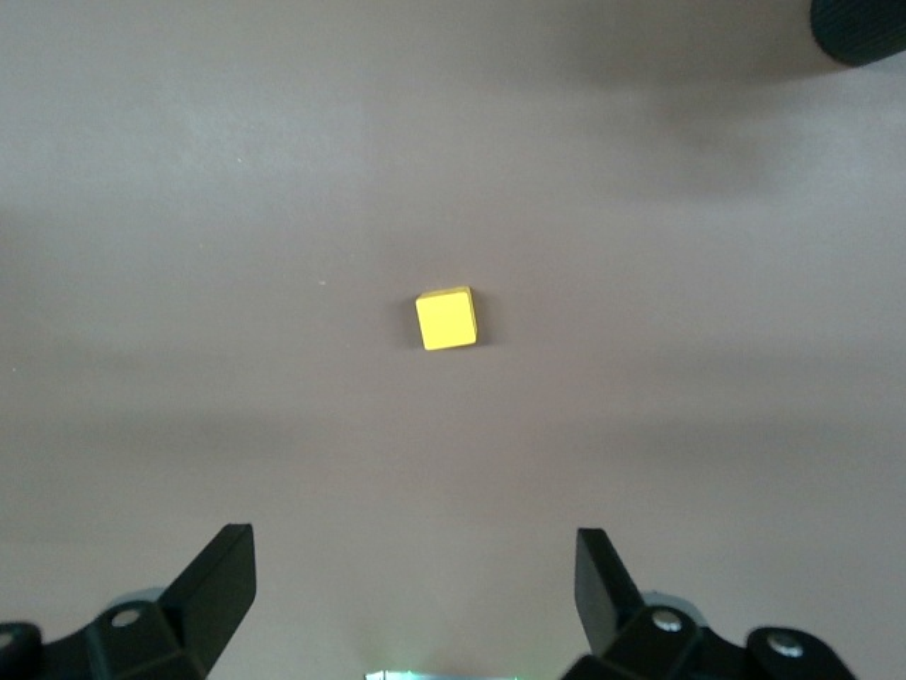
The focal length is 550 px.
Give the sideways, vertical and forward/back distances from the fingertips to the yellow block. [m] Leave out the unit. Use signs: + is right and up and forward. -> 0.01, 0.03, 0.36
